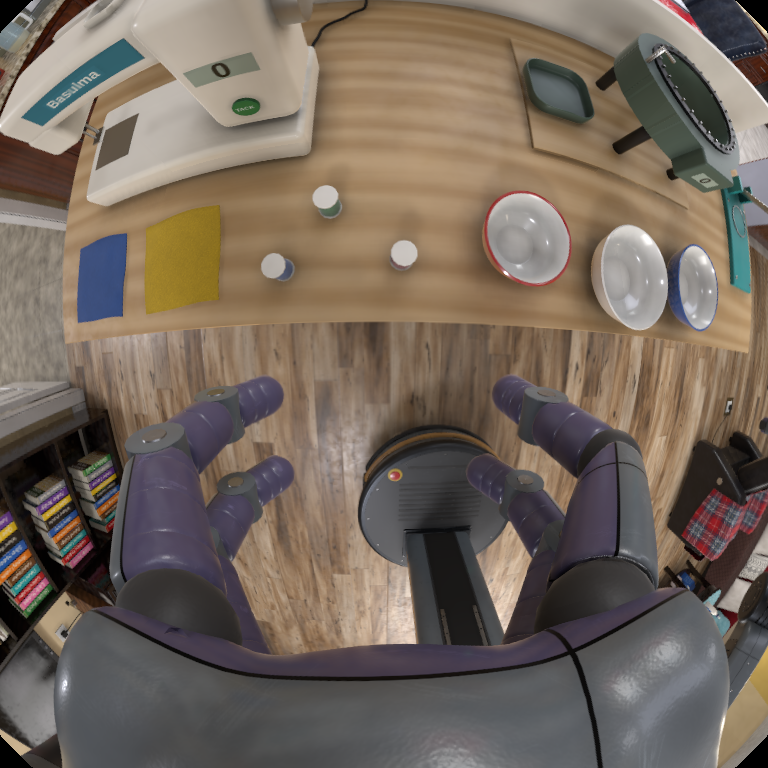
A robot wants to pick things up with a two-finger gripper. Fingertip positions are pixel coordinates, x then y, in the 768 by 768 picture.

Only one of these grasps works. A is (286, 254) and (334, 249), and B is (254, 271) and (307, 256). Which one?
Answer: B

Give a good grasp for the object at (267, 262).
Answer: [[272, 287], [289, 250]]

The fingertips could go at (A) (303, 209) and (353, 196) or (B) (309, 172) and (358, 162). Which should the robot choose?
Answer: A

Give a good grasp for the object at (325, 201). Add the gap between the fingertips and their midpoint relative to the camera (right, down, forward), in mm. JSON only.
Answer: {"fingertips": [[310, 214], [347, 197]], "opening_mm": 50, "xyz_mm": [-67, -219, 339]}

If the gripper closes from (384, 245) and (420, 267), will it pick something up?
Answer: Yes

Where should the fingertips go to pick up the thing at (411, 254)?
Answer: [[382, 249], [420, 266]]

